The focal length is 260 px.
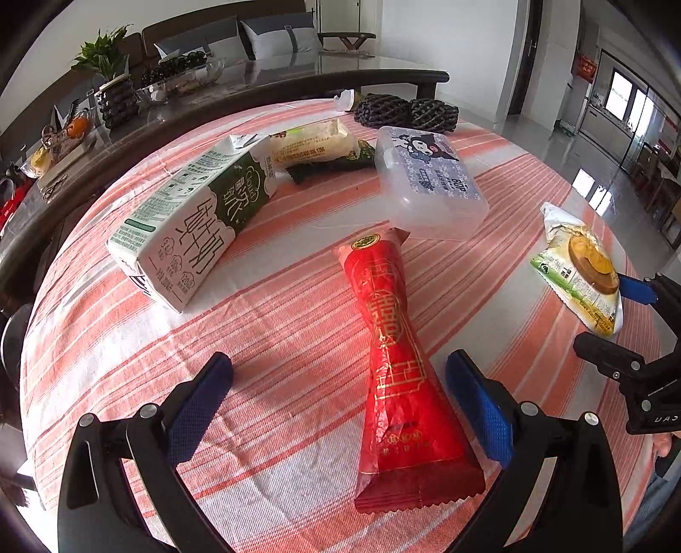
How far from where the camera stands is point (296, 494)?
77 millimetres

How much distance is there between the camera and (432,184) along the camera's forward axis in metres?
0.135

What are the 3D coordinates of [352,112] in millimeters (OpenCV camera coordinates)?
(17, -236, 299)

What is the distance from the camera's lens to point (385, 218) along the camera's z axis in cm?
16.7

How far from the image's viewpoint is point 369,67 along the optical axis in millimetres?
2194

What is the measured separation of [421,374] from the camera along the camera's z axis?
0.247ft

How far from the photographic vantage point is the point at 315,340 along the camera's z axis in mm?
118

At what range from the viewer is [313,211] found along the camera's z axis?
0.171m

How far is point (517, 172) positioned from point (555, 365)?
229mm

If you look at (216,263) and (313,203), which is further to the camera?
(313,203)

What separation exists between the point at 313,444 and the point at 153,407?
0.063 meters

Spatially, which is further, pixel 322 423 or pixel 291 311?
pixel 291 311

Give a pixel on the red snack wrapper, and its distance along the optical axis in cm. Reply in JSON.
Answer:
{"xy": [394, 353], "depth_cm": 8.0}

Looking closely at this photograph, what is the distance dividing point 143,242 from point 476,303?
16.8 centimetres

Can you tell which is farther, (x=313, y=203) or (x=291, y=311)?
(x=313, y=203)

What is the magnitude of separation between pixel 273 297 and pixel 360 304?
0.163 feet

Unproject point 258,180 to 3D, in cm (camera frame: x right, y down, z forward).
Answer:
(-5.4, -7.0, 15.8)

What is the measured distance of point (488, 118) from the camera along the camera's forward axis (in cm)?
170.2
